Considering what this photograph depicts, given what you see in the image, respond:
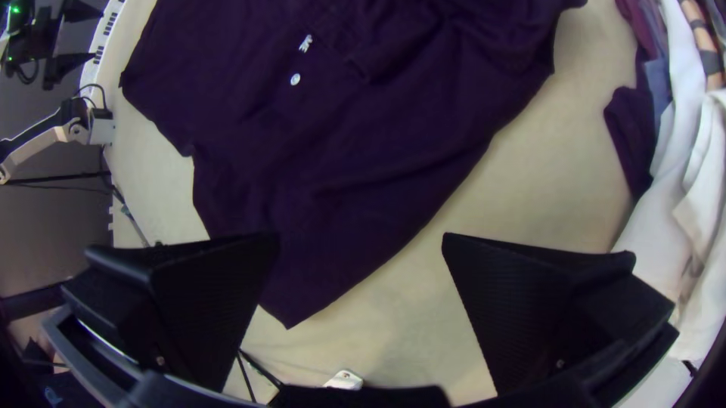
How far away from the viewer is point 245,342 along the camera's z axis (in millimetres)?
258

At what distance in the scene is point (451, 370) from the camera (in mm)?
189

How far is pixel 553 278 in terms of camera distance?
0.140 ft

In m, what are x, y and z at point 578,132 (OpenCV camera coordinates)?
(0.171, -0.032, 0.152)

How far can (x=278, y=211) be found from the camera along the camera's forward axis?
8.18 inches

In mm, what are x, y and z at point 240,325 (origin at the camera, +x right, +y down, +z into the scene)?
(-42, 52, 70)

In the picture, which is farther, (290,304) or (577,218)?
(290,304)

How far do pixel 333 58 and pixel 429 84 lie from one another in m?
0.078

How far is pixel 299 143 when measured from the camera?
20.1 centimetres

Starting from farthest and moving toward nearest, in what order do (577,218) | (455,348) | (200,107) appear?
(200,107) > (455,348) > (577,218)

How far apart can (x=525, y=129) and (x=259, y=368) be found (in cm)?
40.5

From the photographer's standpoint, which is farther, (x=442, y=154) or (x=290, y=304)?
(x=290, y=304)

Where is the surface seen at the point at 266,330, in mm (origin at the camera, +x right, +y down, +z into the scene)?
(-112, 181, 244)

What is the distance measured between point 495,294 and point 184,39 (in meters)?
0.408

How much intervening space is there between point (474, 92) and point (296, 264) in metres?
0.190

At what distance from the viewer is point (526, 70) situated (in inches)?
6.03

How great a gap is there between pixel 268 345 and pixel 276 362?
29mm

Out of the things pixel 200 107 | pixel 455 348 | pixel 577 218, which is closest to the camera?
pixel 577 218

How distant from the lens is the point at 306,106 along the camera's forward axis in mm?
200

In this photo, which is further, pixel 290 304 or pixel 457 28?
pixel 290 304

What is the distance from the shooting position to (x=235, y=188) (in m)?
0.212

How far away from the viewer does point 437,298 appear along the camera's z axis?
0.191 m

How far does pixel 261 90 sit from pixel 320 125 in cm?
7.1
